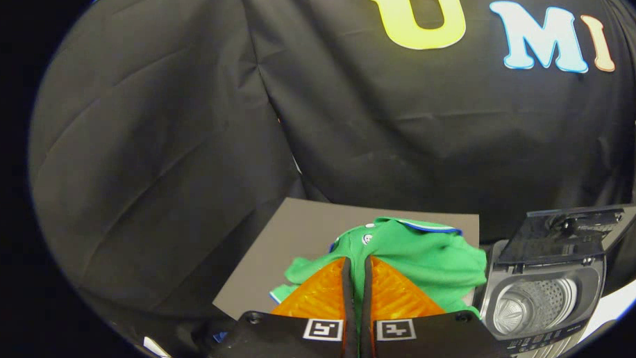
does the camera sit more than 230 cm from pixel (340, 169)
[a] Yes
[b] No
b
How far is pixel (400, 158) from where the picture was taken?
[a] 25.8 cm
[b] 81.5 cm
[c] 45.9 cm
b
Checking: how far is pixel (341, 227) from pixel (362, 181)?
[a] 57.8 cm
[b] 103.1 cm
a
